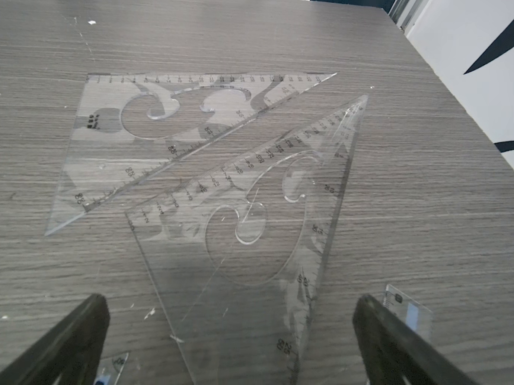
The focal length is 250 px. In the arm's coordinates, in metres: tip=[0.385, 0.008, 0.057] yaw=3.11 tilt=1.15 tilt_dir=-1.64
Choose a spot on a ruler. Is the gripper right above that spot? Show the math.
Ruler: at (234, 235)
Going straight down, the gripper lands at: (233, 326)
Gap right in the picture: about 0.000 m
Gap up in the picture: about 0.046 m
Picture right, in the arm's axes = (cos(yaw), sin(yaw)) = (cos(3.11), sin(3.11)) = (-1.000, 0.032)
Picture up, in the arm's axes = (-sin(yaw), cos(yaw)) = (-0.032, -1.000)
Move = gap right * picture right + gap up * picture up = 0.000 * (-1.000, 0.032) + 0.046 * (-0.032, -1.000) = (-0.001, -0.046) m
New position = tip + move = (0.385, 0.008) + (-0.001, -0.046) = (0.384, -0.038) m
Distance to move = sqrt((-0.001)^2 + (-0.046)^2) = 0.046 m
Lined up (within 0.02 m)? 0.046 >= 0.02, so no
